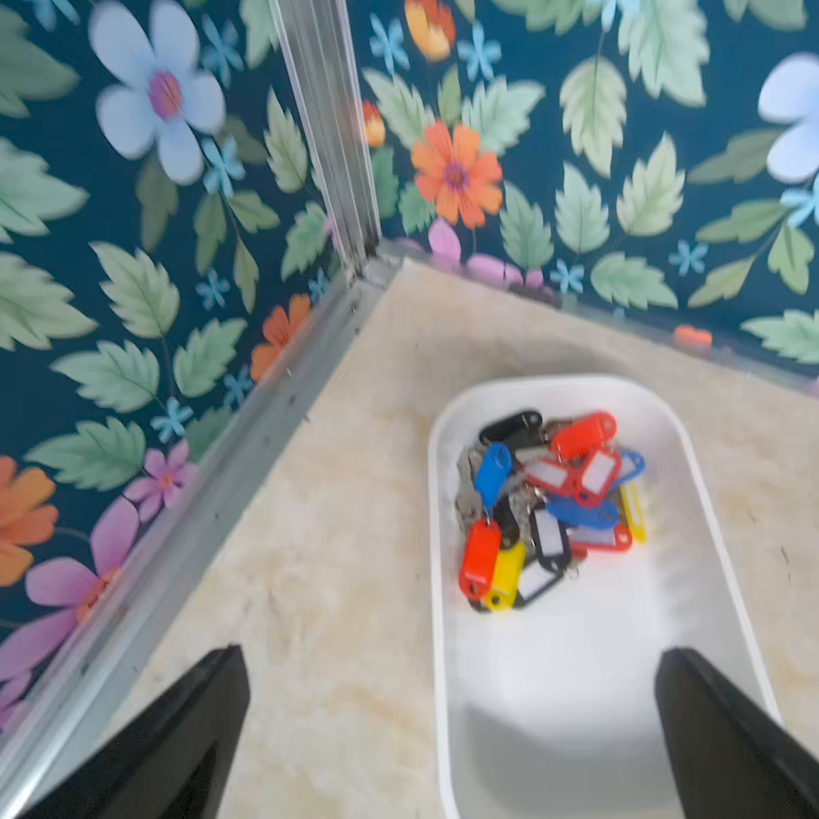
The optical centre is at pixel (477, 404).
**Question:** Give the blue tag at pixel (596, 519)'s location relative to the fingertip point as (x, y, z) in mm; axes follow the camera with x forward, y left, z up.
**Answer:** (210, -87, -18)

